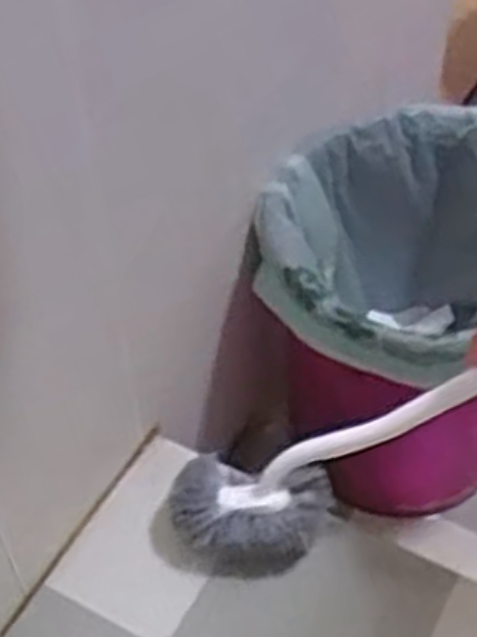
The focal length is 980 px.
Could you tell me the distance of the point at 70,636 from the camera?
65.0 centimetres

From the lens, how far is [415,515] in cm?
90.3

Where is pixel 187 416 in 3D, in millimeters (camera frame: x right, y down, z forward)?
(-42, 80, 786)

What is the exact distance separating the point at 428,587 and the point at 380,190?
0.36m

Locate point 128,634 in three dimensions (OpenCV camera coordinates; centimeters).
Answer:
(-7.5, 21.8, 65.2)

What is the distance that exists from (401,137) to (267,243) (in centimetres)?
16.0

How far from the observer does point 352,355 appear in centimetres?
71.6

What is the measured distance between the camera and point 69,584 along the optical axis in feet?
2.21

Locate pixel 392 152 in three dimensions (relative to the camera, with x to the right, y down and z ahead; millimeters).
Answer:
(128, -137, 851)

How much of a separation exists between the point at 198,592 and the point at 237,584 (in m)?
0.03

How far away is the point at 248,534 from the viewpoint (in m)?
0.66

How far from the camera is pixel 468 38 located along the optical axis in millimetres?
1459

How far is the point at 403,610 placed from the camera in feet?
2.16

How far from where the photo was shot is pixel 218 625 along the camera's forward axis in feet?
2.16

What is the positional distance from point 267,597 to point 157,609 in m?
0.08

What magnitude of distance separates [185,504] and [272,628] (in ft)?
0.34

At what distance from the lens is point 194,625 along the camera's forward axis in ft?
2.15

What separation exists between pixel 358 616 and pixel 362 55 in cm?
57.0
